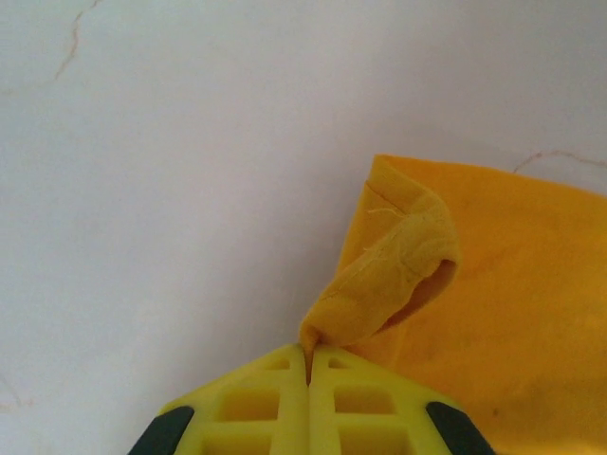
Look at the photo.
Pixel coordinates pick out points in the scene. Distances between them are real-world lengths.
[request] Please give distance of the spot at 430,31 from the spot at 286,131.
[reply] 82 millimeters
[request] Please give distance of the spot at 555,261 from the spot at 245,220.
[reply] 130 millimeters
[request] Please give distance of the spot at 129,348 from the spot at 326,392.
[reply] 121 millimeters
